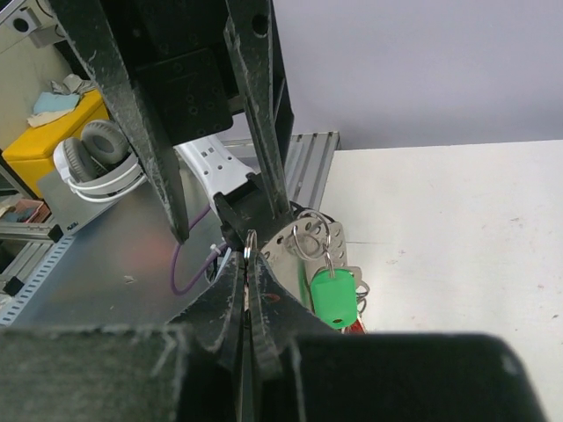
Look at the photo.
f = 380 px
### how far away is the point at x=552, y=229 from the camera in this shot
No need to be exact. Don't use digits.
forty-eight centimetres

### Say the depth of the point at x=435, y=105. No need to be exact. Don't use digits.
sixty-six centimetres

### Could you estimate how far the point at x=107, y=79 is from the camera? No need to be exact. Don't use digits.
sixteen centimetres

